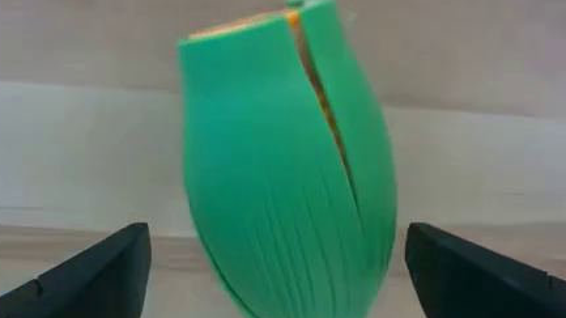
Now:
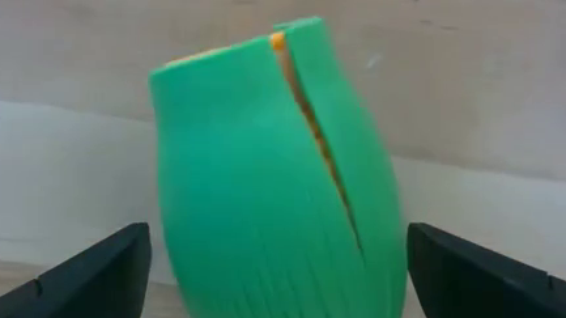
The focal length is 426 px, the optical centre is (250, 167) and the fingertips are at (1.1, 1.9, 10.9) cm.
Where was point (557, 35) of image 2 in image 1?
out of view
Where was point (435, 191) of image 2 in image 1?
[422, 133]
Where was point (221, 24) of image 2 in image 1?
out of view
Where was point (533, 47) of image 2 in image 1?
out of view
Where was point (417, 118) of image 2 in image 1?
[400, 67]
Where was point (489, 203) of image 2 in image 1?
[474, 142]
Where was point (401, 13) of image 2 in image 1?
out of view
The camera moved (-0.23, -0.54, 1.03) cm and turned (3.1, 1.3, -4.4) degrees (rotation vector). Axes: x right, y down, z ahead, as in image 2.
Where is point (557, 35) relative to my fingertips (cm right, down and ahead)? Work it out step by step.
Match in image 1: out of view, so can't triangulate
Depth by eye ≈ 10.2 cm
Right of the camera ≈ 7.5 cm
Down from the camera ≈ -3.2 cm
From the fingertips = (right, down, depth) − fingertips = (7.5, -3.2, 10.2) − (1.1, 1.9, 10.9) = (6.4, -5.1, -0.7) cm
Would the fingertips close on that exact spot? no
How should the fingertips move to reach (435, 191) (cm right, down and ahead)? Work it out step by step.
Match in image 1: (422, 133)
Lens distortion: small
With the camera's turn undone = (422, 133) rotated by (-3.1, -1.3, 4.4) degrees = (412, 169)
Disparity in x = 412 − 435 = -23 px
Pixels from centre = 412 − 250 = 162 px
Depth = (focal length × move right − pixels from centre × move ahead) / disparity = (426 × (-0.23) − 162 × 1.03) / (-23) = (-97.98 − 166.86) / (-23) = -264.84 / (-23) = 11.5 cm
Right of the camera = (x − centre x) × depth / focal length = (435 − 250) × 11.5 / 426 = 5.0 cm
Down from the camera = (y − centre y) × depth / focal length = (191 − 167) × 11.5 / 426 = 0.6 cm
From the fingertips = (right, down, depth) − fingertips = (5.0, 0.6, 11.5) − (1.1, 1.9, 10.9) = (3.9, -1.3, 0.6) cm
Would the fingertips close on that exact spot? maybe
